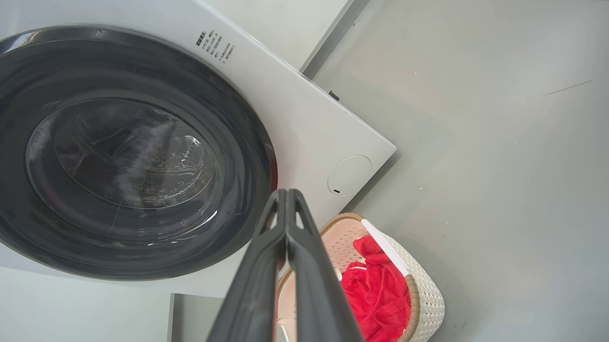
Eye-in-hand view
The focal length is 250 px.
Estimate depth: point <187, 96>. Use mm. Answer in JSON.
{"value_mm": 381}
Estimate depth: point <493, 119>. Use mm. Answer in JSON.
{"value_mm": 477}
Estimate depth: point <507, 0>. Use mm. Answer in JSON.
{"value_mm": 552}
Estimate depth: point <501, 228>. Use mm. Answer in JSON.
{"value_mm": 394}
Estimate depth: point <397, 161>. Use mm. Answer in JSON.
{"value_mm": 612}
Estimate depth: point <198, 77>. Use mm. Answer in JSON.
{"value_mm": 368}
